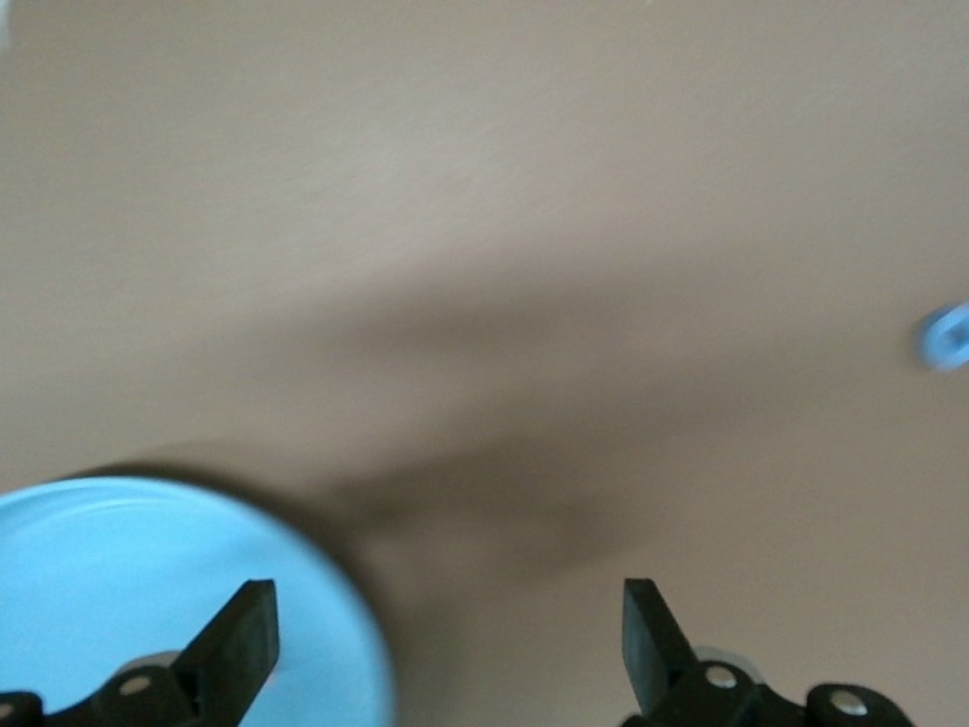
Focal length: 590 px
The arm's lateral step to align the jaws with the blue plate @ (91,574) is 15.4 cm left.
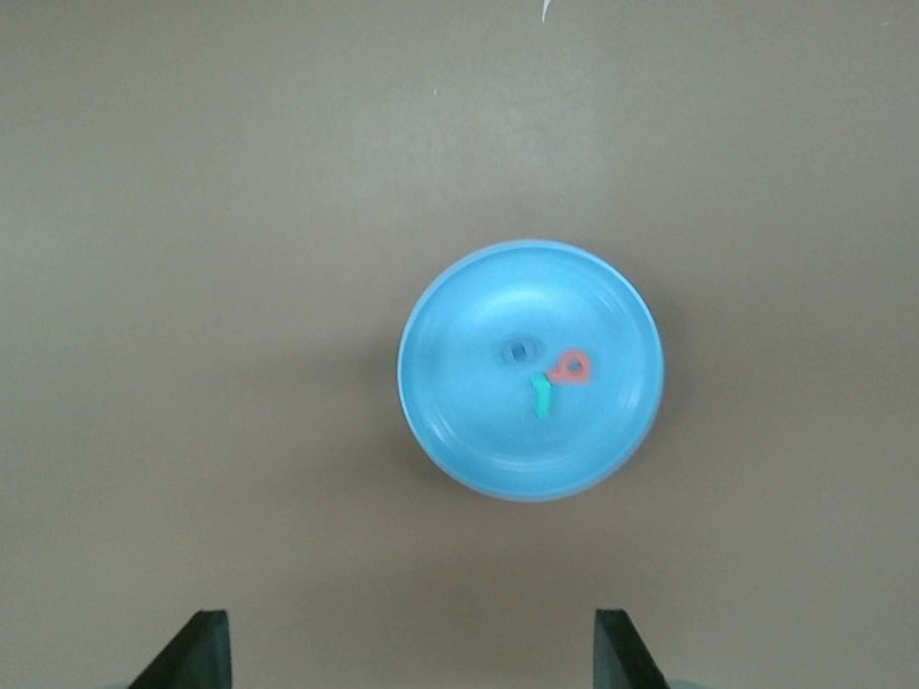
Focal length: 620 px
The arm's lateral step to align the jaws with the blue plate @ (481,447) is 3.2 cm right.
